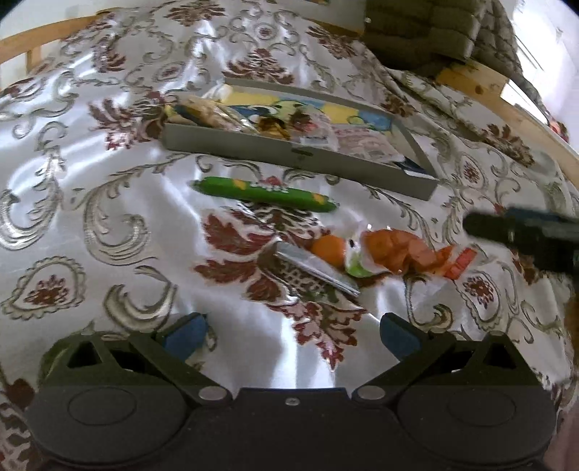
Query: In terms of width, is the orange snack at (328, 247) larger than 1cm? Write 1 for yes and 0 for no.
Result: 1
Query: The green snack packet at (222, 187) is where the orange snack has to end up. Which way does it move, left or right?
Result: left
